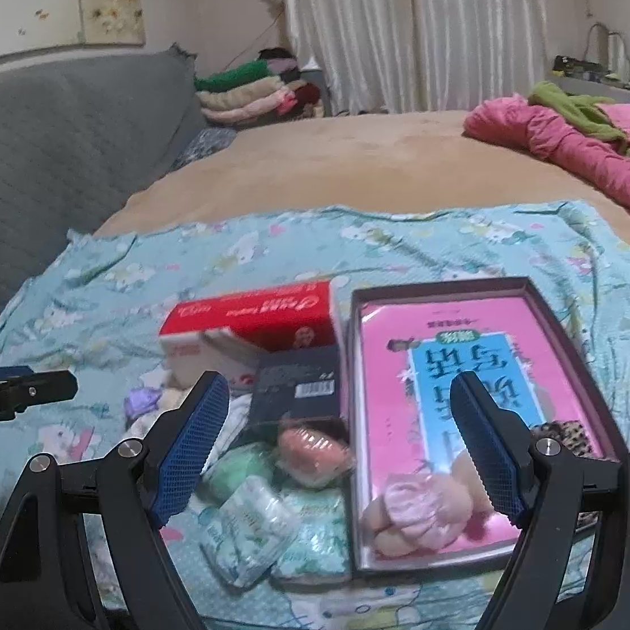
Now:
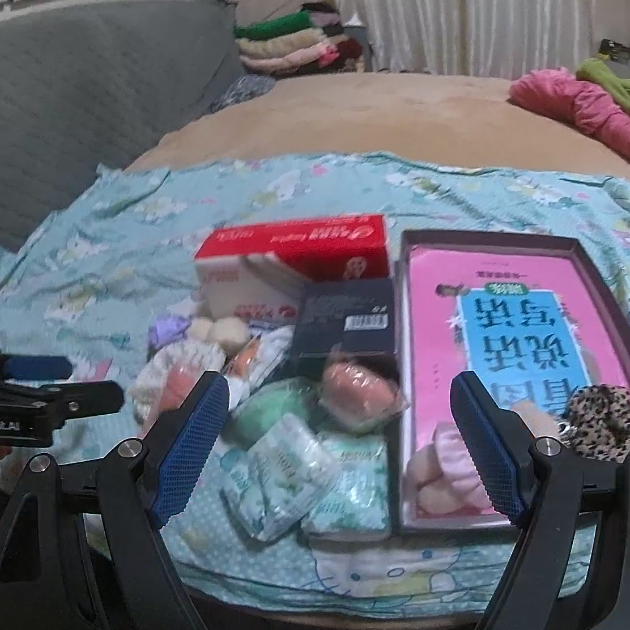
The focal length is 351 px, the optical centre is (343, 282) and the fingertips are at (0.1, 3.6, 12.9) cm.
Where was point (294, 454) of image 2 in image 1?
[257, 512]
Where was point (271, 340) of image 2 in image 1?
[234, 408]
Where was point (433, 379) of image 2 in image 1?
[386, 433]
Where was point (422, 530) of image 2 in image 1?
[381, 571]
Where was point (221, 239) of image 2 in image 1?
[182, 314]
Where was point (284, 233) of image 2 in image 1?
[237, 307]
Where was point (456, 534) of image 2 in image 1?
[415, 573]
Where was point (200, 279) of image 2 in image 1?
[166, 353]
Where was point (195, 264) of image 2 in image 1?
[160, 339]
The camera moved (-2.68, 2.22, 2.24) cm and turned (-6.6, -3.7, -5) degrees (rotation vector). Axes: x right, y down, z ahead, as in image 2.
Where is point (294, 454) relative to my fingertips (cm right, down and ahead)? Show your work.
In image 1: (257, 512)
Lens distortion: too large to triangulate
Estimated depth: about 19.0 cm
Right of the camera: about -2.9 cm
Down from the camera: about 10.2 cm
From the fingertips = (right, down, depth) - fingertips = (-2.9, 10.2, 19.0) - (0.1, 3.6, 12.9) = (-3.0, 6.6, 6.1) cm
Would closing now pinch that exact spot? no
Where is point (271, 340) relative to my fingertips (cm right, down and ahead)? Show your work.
In image 1: (234, 408)
Lens distortion: too large to triangulate
Estimated depth: about 27.7 cm
Right of the camera: about -5.8 cm
Down from the camera: about 4.7 cm
From the fingertips = (right, down, depth) - fingertips = (-5.8, 4.7, 27.7) - (0.1, 3.6, 12.9) = (-5.9, 1.1, 14.8) cm
Would closing now pinch that exact spot? no
